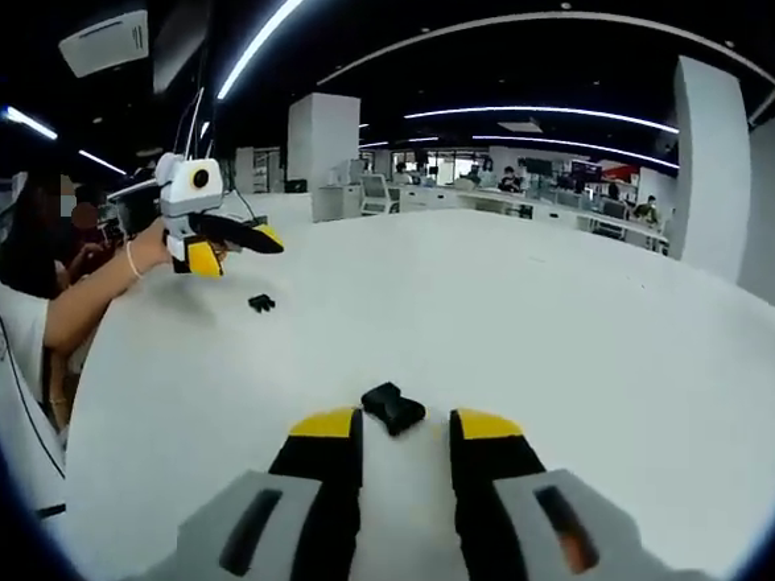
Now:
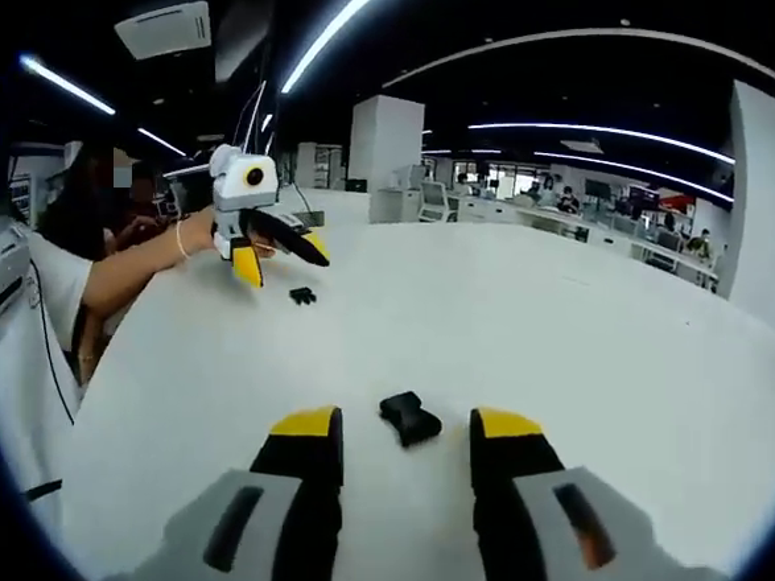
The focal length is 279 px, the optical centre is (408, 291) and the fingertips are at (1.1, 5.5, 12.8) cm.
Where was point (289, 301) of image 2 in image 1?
[249, 310]
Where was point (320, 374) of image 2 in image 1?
[292, 379]
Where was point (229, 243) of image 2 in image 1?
[182, 243]
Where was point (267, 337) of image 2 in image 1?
[233, 349]
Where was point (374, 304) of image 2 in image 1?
[333, 302]
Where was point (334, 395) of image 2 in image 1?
[312, 398]
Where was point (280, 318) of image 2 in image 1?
[243, 328]
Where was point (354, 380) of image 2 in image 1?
[324, 380]
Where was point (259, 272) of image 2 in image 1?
[218, 265]
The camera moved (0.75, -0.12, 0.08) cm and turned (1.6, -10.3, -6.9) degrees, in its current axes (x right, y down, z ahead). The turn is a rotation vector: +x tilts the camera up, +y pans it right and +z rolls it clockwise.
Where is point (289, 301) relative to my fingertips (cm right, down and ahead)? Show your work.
Match in image 1: (249, 310)
Lens distortion: too large to triangulate
Depth ≈ 24.5 cm
Right of the camera ≈ -11.2 cm
Down from the camera ≈ 0.9 cm
From the fingertips = (right, down, depth) - fingertips = (-11.2, 0.9, 24.5) - (1.1, 5.5, 12.8) = (-12.3, -4.6, 11.7) cm
Would closing now pinch that exact spot? no
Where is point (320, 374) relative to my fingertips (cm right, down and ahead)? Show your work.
Match in image 1: (292, 379)
Lens distortion: too large to triangulate
Depth ≈ 15.8 cm
Right of the camera ≈ -5.4 cm
Down from the camera ≈ 5.0 cm
From the fingertips = (right, down, depth) - fingertips = (-5.4, 5.0, 15.8) - (1.1, 5.5, 12.8) = (-6.5, -0.5, 3.0) cm
Would closing now pinch that exact spot? no
